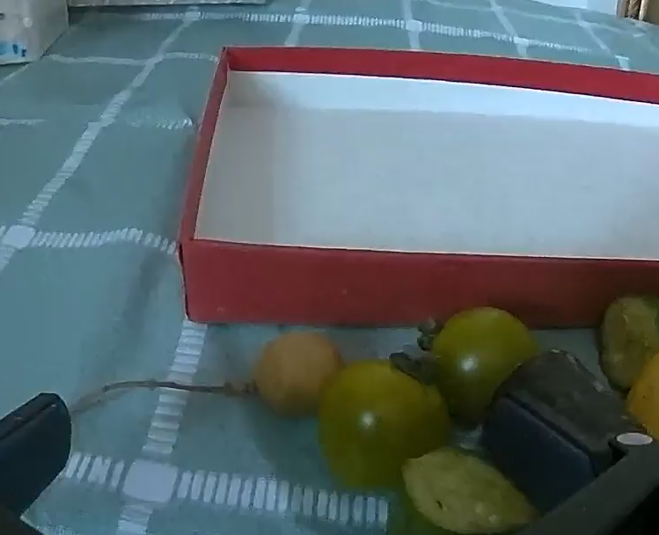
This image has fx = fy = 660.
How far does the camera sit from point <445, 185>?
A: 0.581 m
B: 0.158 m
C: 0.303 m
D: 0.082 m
C

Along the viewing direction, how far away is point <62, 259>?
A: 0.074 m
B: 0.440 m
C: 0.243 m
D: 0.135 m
C

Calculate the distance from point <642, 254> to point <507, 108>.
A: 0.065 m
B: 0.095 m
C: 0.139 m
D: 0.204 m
C

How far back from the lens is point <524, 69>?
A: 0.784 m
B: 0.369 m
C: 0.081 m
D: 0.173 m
B

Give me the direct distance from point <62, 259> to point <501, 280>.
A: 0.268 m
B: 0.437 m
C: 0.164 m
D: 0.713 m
C

